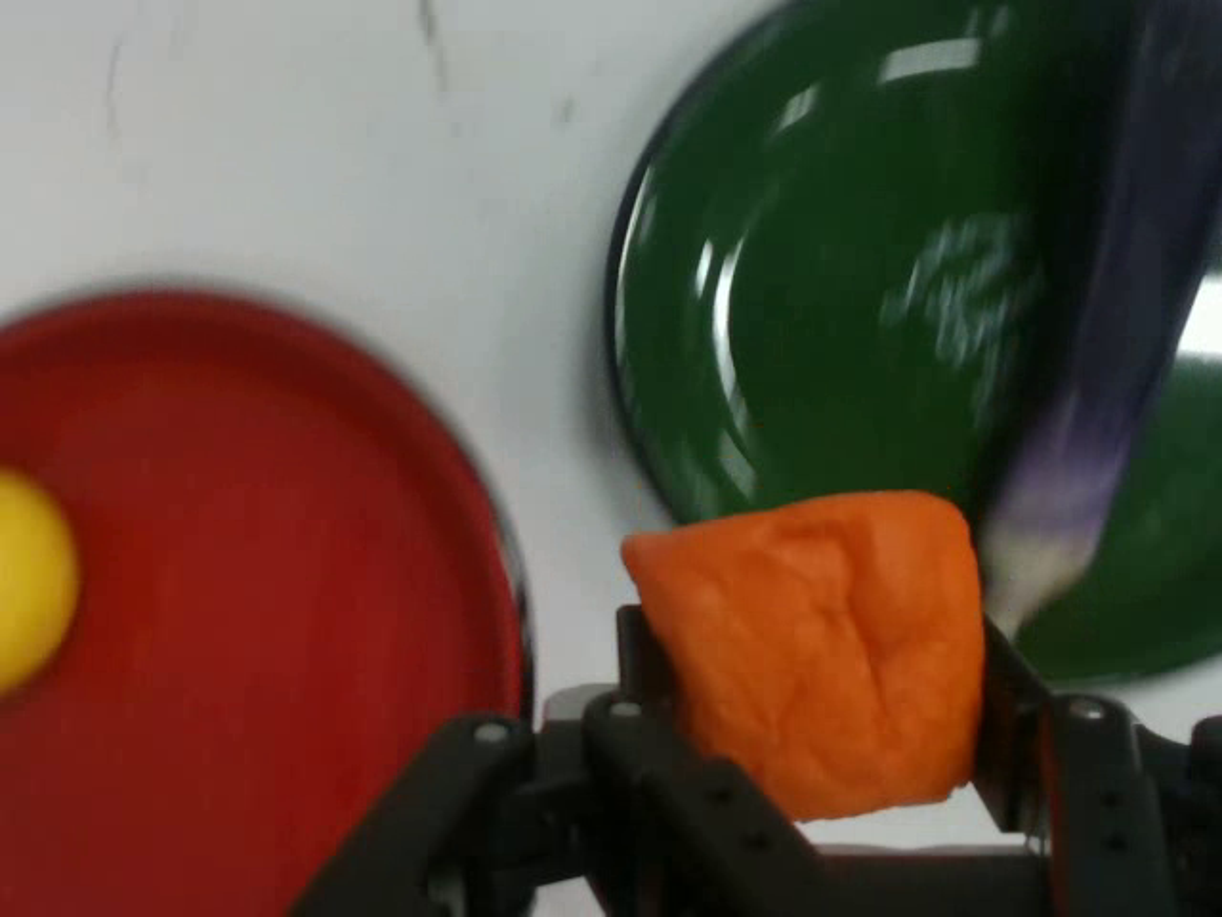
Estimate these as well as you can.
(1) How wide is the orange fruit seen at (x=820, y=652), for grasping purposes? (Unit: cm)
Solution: About 4.2 centimetres.
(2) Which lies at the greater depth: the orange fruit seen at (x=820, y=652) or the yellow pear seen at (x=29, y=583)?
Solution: The yellow pear.
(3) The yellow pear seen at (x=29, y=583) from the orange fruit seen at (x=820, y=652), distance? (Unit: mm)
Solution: About 274 millimetres.
